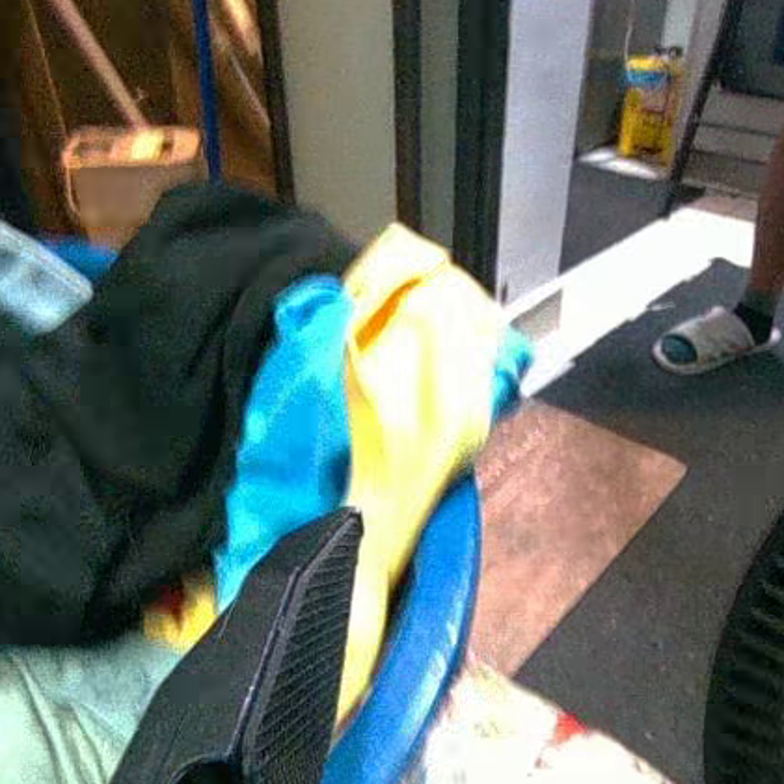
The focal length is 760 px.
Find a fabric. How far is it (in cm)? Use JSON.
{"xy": [425, 332], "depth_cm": 19.7}
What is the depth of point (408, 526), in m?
0.17
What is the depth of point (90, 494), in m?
0.22
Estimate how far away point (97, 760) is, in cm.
19.5
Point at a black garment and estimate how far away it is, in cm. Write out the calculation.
Position in the image: (77, 501)
Endpoints: (8, 641), (225, 186)
Apparent span = √((225 − 8)² + (641 − 186)²) = 504 px
Real span ≈ 15.1 cm
Depth = focal length × real span ÷ apparent span = 760 × 15.1 ÷ 504 = 22.8 cm
